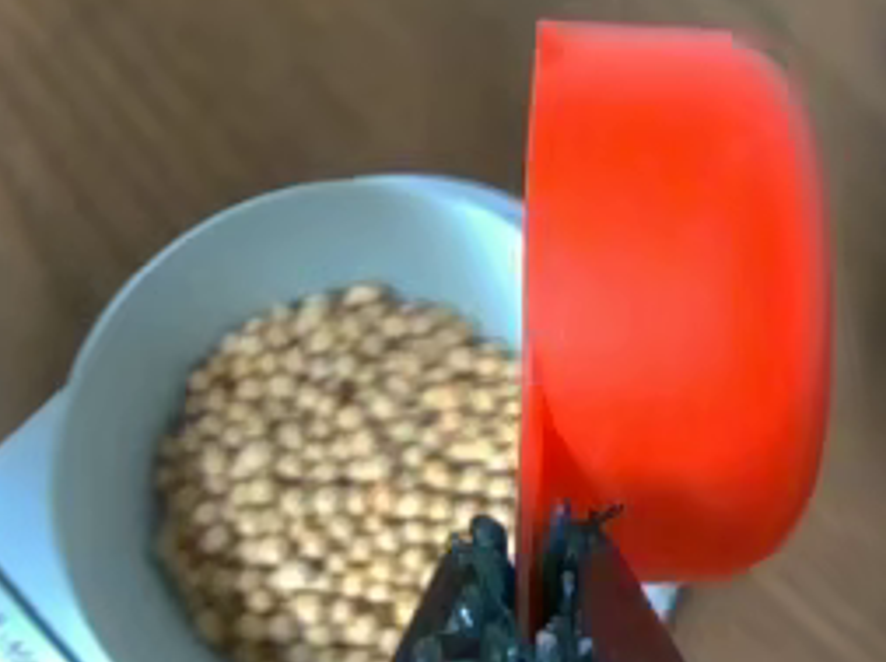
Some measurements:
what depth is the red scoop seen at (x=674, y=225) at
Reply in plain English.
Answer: Looking through the camera, the red scoop seen at (x=674, y=225) is about 0.108 m away.
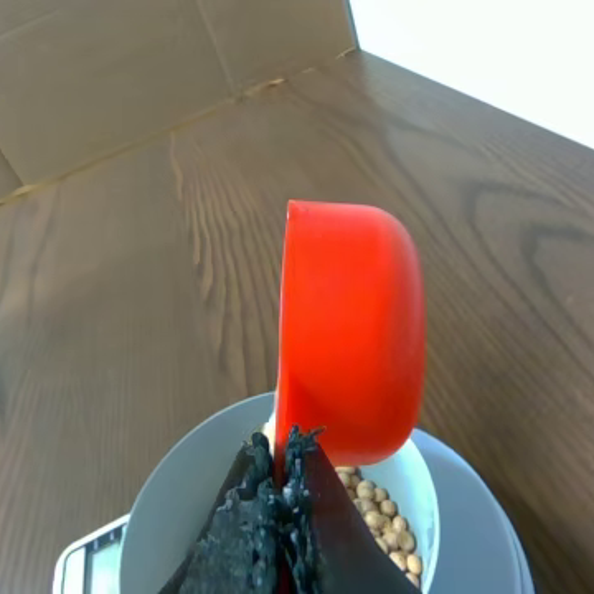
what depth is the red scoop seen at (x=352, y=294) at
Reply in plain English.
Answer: Looking through the camera, the red scoop seen at (x=352, y=294) is about 0.107 m away.
